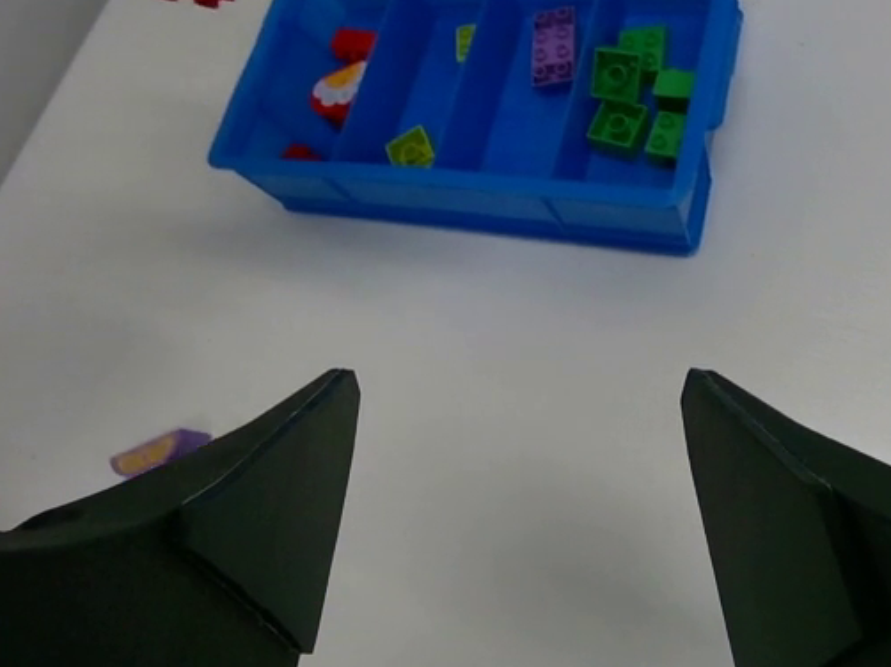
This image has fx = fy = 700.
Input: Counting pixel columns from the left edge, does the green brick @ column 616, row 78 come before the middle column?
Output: No.
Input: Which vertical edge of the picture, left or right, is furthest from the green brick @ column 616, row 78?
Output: Left.
